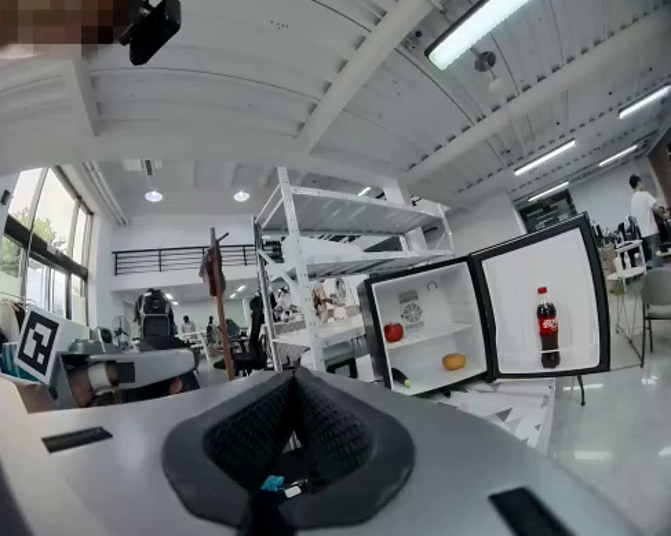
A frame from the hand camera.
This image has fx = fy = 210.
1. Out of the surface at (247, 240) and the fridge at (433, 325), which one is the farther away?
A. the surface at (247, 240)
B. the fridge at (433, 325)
A. the surface at (247, 240)
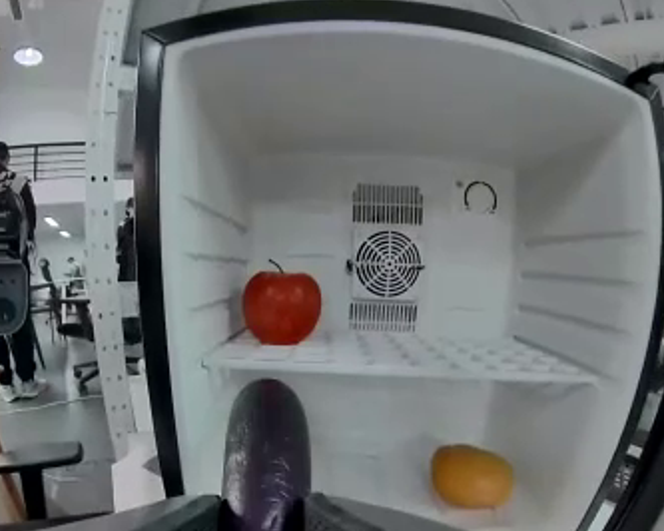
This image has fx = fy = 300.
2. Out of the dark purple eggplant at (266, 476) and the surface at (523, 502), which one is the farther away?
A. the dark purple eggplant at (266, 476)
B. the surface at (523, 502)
B. the surface at (523, 502)
